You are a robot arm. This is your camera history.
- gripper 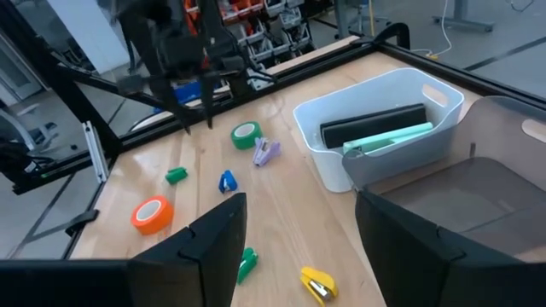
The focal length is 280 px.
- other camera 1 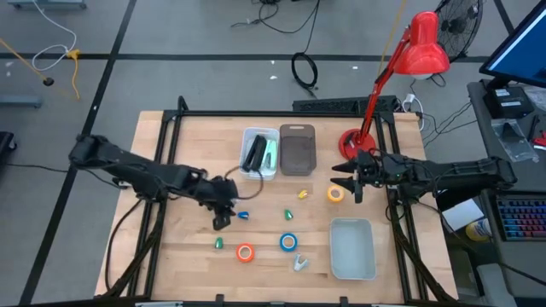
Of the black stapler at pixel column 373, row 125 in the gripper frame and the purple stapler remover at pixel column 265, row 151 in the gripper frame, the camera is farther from the purple stapler remover.
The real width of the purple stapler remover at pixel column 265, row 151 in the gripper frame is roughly 4.3 cm.
